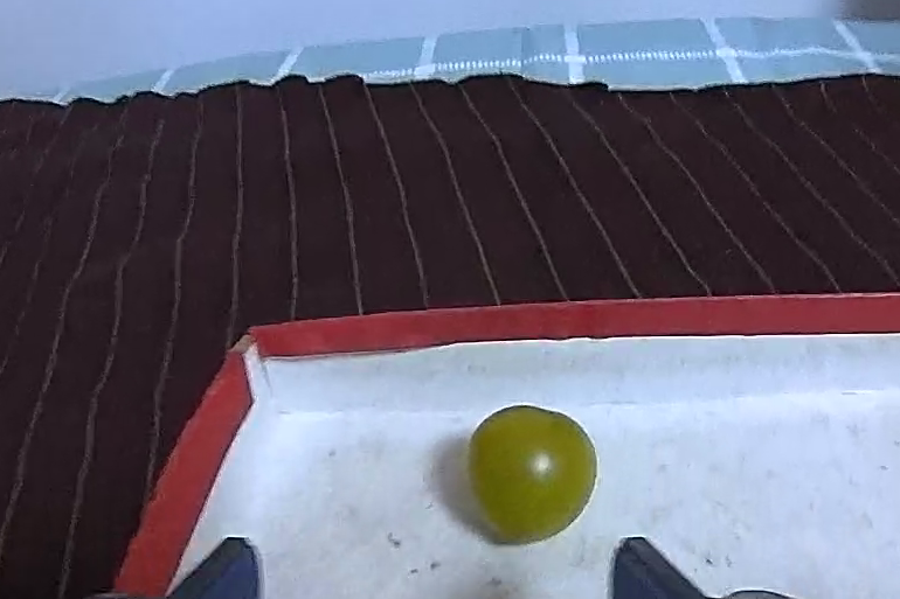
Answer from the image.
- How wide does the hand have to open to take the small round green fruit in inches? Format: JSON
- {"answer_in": 1.3}
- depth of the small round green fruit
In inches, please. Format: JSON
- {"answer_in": 8.2}
